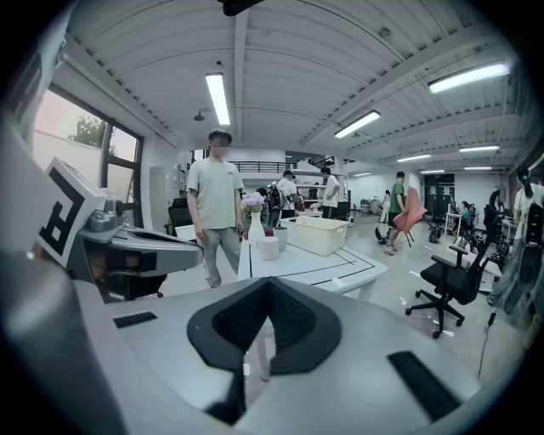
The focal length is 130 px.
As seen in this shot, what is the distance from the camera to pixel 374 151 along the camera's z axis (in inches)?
134.02

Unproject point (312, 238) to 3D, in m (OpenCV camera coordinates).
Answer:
(0.200, 0.109, 0.621)

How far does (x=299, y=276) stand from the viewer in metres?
0.440

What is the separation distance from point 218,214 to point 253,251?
1.916ft

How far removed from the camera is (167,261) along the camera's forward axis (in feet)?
0.336

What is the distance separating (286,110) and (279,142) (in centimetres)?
149.0

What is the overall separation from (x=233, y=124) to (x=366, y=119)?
280.5cm

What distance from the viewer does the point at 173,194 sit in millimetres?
2438

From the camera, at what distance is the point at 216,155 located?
1.039 m

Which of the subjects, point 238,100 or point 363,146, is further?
point 363,146

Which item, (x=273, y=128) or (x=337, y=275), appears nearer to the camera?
(x=337, y=275)

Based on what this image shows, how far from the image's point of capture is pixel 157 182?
6.656 ft

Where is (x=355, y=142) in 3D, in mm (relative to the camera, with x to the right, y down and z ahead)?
(2522, -2247, 3161)

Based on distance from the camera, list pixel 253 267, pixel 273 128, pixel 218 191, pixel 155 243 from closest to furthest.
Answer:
pixel 155 243 → pixel 253 267 → pixel 218 191 → pixel 273 128

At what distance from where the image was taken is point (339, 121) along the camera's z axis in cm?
217.6

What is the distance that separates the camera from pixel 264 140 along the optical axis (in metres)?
3.522

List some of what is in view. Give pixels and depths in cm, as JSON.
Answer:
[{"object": "pale cup", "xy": [269, 247], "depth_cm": 55.9}]

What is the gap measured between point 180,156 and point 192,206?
3.667m
